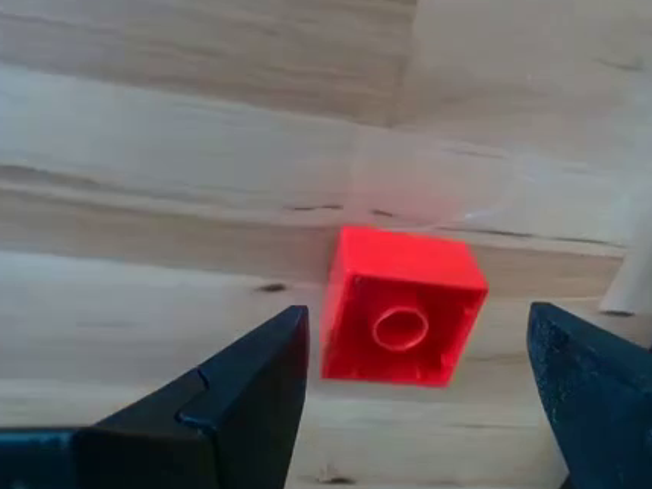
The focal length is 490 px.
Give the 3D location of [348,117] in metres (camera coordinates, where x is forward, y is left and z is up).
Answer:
(0.112, -0.005, 0.029)

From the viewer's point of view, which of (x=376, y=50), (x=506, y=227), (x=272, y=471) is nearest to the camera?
(x=272, y=471)

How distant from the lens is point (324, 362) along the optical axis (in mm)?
118

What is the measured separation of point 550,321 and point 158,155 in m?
0.090

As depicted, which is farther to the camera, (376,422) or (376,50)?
(376,422)

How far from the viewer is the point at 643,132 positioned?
114 millimetres

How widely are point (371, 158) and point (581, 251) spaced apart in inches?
2.63

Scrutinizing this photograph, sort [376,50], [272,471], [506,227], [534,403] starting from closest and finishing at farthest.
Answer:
[272,471] < [376,50] < [506,227] < [534,403]

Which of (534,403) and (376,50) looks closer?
(376,50)

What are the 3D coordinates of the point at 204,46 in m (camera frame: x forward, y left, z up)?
(0.102, 0.024, 0.040)

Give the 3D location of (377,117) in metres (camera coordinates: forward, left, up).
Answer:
(0.112, -0.012, 0.029)

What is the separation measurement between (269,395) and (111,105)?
0.229ft

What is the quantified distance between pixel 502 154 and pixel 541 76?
2.0 centimetres

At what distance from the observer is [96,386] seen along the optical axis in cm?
15.0

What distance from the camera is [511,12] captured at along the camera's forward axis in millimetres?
100

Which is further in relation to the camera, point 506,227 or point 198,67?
point 506,227

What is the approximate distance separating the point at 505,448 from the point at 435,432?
3.1cm

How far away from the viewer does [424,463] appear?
181mm

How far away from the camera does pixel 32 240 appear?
0.124m

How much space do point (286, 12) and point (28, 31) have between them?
0.049 meters

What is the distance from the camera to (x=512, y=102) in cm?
11.0

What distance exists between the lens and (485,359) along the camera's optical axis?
15.4 centimetres

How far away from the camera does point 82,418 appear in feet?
0.515
